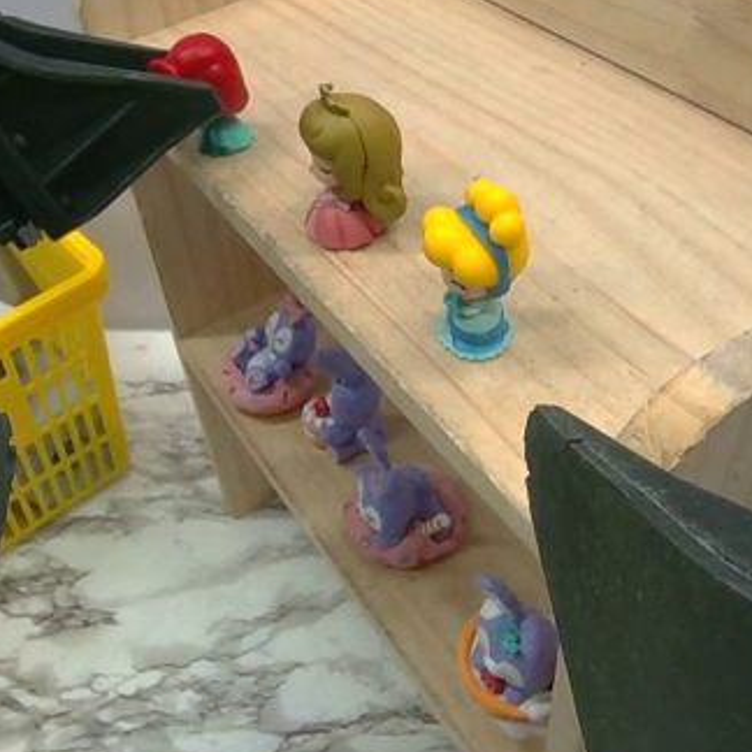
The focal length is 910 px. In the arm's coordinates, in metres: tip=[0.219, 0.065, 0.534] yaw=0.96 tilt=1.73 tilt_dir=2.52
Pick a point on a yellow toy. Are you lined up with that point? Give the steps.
Yellow toy: pixel (476, 244)
Spot straight below the gripper: (330, 714)
Gap right in the picture: about 0.050 m
Gap up in the picture: about 0.110 m
Picture right, in the arm's axes = (cos(yaw), sin(yaw)) = (cos(0.96), sin(0.96)) = (0.574, 0.819)
Picture up, in the arm's axes = (-sin(yaw), cos(yaw)) = (-0.819, 0.574)
Move = gap right * picture right + gap up * picture up = 0.050 * (0.574, 0.819) + 0.110 * (-0.819, 0.574) = (-0.061, 0.104) m
Target = tip + move = (0.219, 0.065) + (-0.061, 0.104) = (0.158, 0.169) m
Distance to move = sqrt((-0.061)^2 + 0.104^2) = 0.121 m
Lined up (within 0.02 m)? 0.121 >= 0.02, so no
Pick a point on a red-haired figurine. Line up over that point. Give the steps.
Red-haired figurine: pixel (205, 59)
Spot straight below the gripper: (330, 714)
Gap right in the picture: about -0.038 m
Gap up in the picture: about 0.243 m
Picture right, in the arm's axes = (cos(yaw), sin(yaw)) = (cos(0.96), sin(0.96)) = (0.574, 0.819)
Picture up, in the arm's axes = (-sin(yaw), cos(yaw)) = (-0.819, 0.574)
Move = gap right * picture right + gap up * picture up = -0.038 * (0.574, 0.819) + 0.243 * (-0.819, 0.574) = (-0.221, 0.108) m
Target = tip + move = (0.219, 0.065) + (-0.221, 0.108) = (-0.002, 0.173) m
Distance to move = sqrt((-0.221)^2 + 0.108^2) = 0.246 m
Lined up before moving (within 0.02 m)? 0.246 >= 0.02, so no
